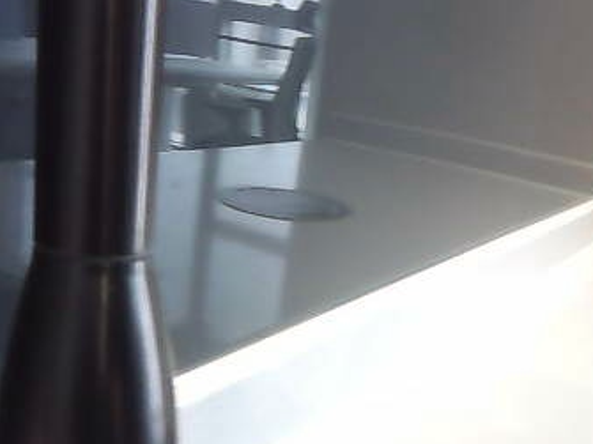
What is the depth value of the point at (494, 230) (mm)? 681
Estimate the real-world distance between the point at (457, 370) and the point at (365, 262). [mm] 102
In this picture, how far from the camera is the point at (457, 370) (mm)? 526
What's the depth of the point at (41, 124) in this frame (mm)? 171
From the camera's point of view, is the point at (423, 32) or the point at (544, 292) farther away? point at (544, 292)
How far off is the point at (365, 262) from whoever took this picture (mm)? 499
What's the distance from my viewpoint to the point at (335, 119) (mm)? 435
